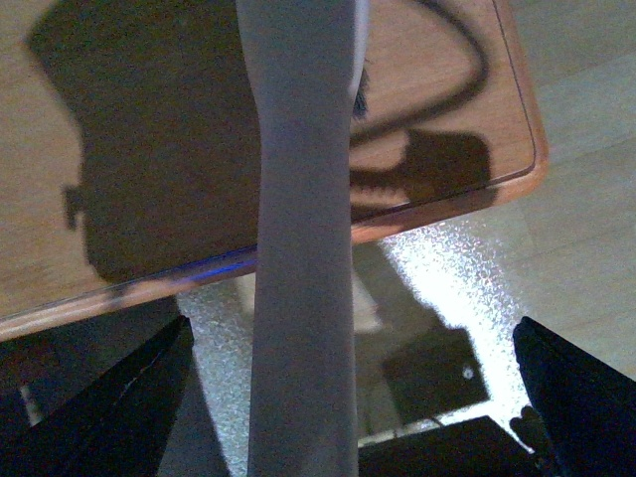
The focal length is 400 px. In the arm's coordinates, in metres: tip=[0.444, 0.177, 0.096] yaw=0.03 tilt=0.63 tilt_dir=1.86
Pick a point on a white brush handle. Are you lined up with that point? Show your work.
White brush handle: at (300, 249)
Going straight down, the gripper lands at: (349, 331)
Offset right in the image ~ -0.012 m
Offset up in the image ~ 0.020 m
Image right, in the arm's axes = (cos(yaw), sin(yaw)) = (cos(0.03), sin(0.03)) = (1.000, 0.030)
Image up, in the arm's axes = (-sin(yaw), cos(yaw)) = (-0.030, 1.000)
Move = offset right * image right + offset up * image up = -0.012 * (1.000, 0.030) + 0.020 * (-0.030, 1.000) = (-0.013, 0.020) m
New position = tip + move = (0.444, 0.177) + (-0.013, 0.020) = (0.431, 0.197) m
Distance to move = sqrt((-0.013)**2 + 0.020**2) = 0.024 m
Lined up (within 0.02 m)? 0.024 >= 0.02, so no
